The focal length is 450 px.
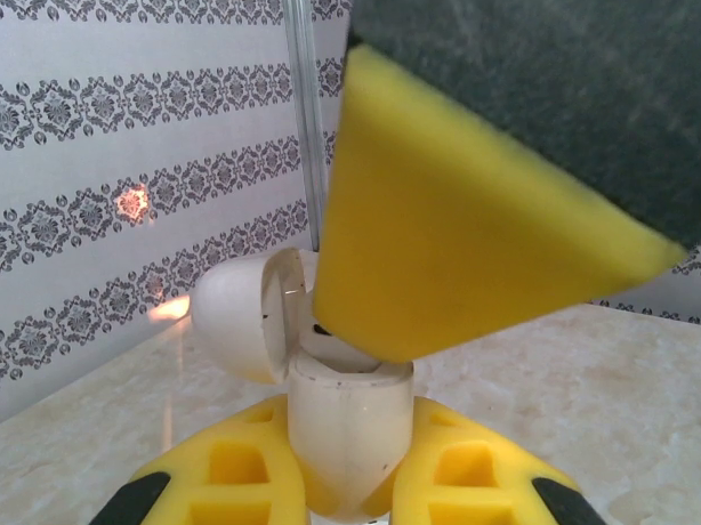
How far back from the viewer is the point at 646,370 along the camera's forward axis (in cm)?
52.7

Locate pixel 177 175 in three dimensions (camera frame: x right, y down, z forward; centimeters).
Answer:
(-27.2, -13.7, 70.2)

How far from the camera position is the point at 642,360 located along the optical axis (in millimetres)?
543

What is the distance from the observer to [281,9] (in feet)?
2.694

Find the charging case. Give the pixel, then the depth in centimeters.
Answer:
(348, 419), 6.4 centimeters

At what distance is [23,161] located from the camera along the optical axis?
526 millimetres

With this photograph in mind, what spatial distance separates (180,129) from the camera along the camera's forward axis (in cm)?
69.3

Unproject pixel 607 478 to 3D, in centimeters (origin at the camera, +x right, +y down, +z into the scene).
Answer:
(23.1, 19.4, 40.0)

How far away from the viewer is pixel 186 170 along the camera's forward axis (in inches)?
28.13

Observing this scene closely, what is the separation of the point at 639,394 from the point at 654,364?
66 millimetres

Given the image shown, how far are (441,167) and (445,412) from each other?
0.187 ft

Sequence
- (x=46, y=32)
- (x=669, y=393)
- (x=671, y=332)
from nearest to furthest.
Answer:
(x=669, y=393) → (x=46, y=32) → (x=671, y=332)

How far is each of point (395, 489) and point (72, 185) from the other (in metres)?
0.644

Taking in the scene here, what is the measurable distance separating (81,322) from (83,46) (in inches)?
14.22

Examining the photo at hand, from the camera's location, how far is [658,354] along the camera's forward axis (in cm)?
55.2

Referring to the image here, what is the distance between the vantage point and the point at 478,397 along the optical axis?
50.9 centimetres

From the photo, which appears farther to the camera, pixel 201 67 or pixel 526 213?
pixel 201 67

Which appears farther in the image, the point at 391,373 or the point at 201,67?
the point at 201,67
